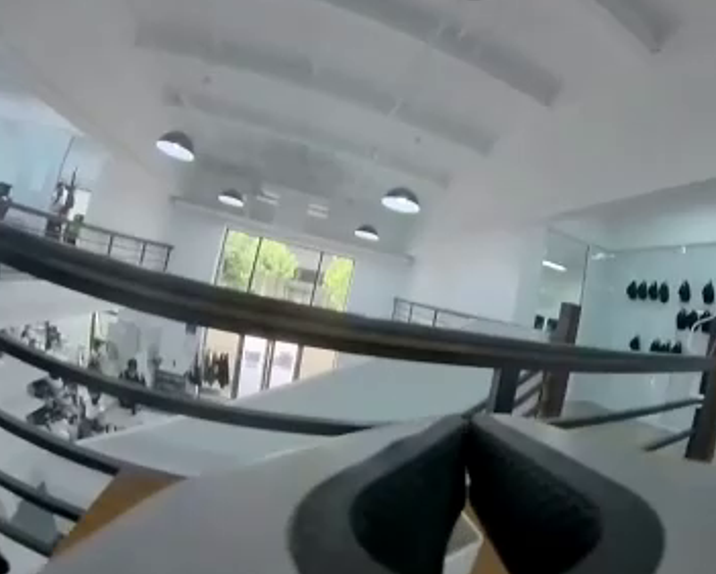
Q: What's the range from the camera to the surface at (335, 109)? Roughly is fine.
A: 443 cm.
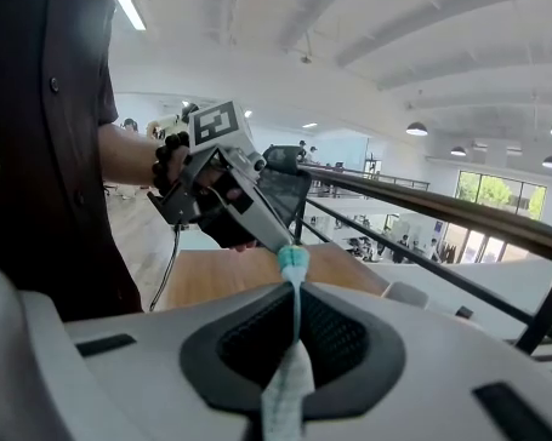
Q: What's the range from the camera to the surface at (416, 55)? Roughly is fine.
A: 216 cm.
